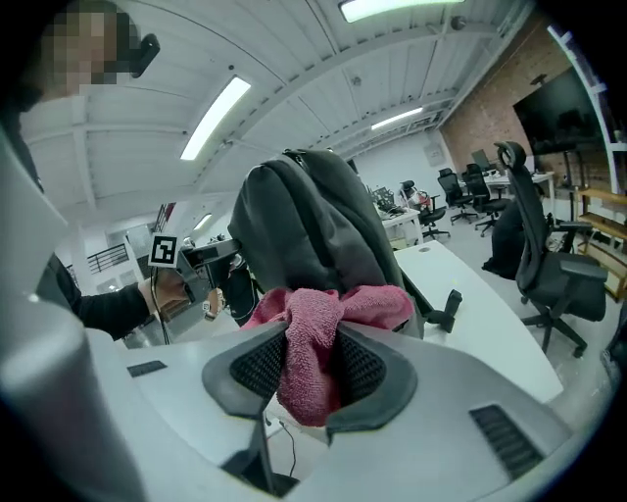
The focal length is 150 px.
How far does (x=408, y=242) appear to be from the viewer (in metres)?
2.600

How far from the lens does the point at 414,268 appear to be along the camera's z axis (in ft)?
1.822

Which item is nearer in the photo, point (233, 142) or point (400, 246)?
point (233, 142)

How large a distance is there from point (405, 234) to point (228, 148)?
3458 millimetres

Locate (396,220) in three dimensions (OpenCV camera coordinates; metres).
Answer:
(1.056, -0.357, 1.670)

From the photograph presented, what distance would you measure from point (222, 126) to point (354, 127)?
9.413 ft

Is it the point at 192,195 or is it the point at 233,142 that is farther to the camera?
the point at 192,195

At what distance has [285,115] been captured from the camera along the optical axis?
1961 millimetres

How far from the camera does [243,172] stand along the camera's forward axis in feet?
10.633

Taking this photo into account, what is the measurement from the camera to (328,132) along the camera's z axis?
3.005 meters

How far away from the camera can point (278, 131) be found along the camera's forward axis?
2.357 metres

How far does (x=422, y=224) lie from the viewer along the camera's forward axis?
93.08 inches

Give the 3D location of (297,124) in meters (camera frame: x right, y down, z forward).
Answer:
(-0.255, -2.369, 2.322)

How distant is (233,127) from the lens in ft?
5.779

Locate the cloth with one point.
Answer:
[308, 362]

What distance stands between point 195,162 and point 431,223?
14.449 feet

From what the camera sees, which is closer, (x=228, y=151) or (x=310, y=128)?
(x=228, y=151)

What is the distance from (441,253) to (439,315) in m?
0.477

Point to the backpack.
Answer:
(304,225)
